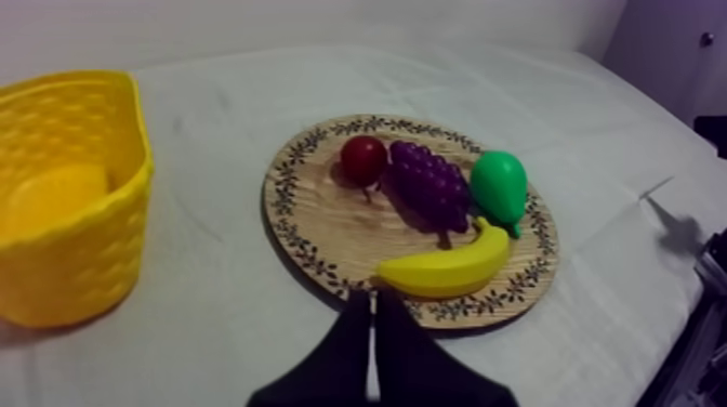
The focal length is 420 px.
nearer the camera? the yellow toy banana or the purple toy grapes the yellow toy banana
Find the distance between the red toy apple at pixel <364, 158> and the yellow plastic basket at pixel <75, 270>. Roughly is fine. Somewhere around 295 mm.
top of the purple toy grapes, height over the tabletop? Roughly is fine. Its top is 56 mm up.
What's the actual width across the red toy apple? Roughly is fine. 48 mm or so.
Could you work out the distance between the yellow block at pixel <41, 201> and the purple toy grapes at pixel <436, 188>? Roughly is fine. approx 406 mm
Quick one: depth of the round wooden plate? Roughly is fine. Estimated at 393 mm.
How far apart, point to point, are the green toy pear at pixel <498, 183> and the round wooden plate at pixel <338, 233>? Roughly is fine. Somewhere around 177 mm.
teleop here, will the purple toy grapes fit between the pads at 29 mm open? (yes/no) no
